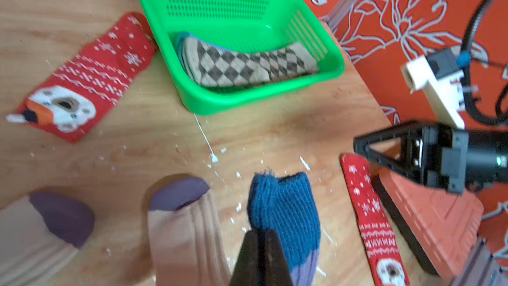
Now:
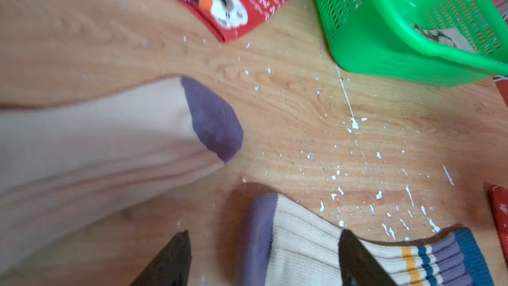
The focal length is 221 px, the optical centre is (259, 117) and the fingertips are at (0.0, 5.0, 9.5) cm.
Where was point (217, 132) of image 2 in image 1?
[71, 226]
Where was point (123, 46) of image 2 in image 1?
out of view
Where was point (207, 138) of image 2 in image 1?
[62, 234]
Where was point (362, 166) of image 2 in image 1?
[222, 190]
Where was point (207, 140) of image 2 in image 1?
[63, 235]
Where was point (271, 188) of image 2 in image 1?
[135, 245]
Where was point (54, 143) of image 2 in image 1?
out of view
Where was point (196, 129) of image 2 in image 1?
[52, 230]
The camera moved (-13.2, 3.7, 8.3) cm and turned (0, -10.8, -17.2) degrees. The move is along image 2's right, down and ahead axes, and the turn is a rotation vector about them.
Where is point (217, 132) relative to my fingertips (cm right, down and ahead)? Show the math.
Same point in image 1: (71, 226)
Lens distortion: small
Corrected for the turn = (71, 226) rotated by (0, 10.8, 17.2) degrees = (114, 165)
Parallax in x = 114 - 217 = -103 px
Pixels from centre = 114 - 259 = -145 px
Depth = (focal length * move right - pixels from centre * move ahead) / parallax = (221 * (-13.2) - (-145) * 8.3) / (-103) = (-2917.2 - (-1203.5)) / (-103) = -1713.7 / (-103) = 16.6 cm
Right of the camera ~ -3.1 cm
Down from the camera ~ 1.0 cm
Offset = (right, down, depth) - fingertips = (-3.1, 1.0, 16.6) - (0.0, 5.0, 9.5) = (-3.1, -4.0, 7.1) cm
Between the fingers? no
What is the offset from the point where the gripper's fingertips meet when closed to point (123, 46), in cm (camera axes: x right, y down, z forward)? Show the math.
Same point in image 1: out of view, so can't triangulate
Estimated depth ~ 17.4 cm
Right of the camera ~ -10.7 cm
Down from the camera ~ -5.3 cm
Offset = (right, down, depth) - fingertips = (-10.7, -5.3, 17.4) - (0.0, 5.0, 9.5) = (-10.7, -10.3, 7.9) cm
Between the fingers? no
